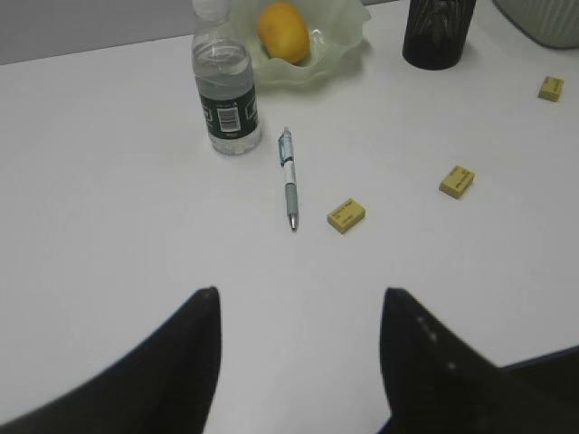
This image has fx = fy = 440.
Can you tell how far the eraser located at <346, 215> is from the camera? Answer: about 42.6 cm
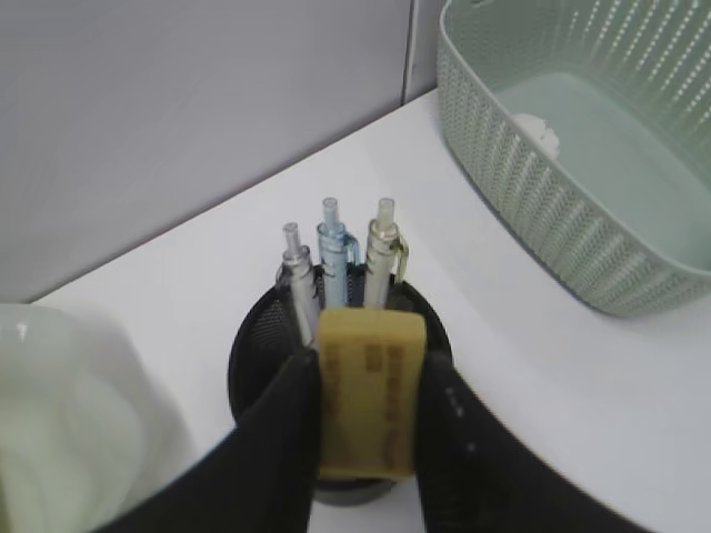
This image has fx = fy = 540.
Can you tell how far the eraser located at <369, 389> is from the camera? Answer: about 10.5 cm
